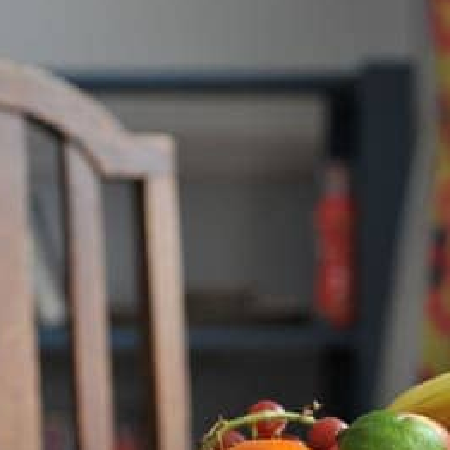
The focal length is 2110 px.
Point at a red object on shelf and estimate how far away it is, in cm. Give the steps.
Pixel: (335, 249)
Edges: (335, 162), (335, 327)
Size in the image = 327 - 162 = 165 px
Real size ≈ 23.0 cm
Distance from the camera = focal length · real size / size in the image = 2110 · 23.0 / 165 = 294.1 cm
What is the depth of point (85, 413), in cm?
180.7
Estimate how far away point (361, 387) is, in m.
2.91
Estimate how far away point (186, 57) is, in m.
3.23
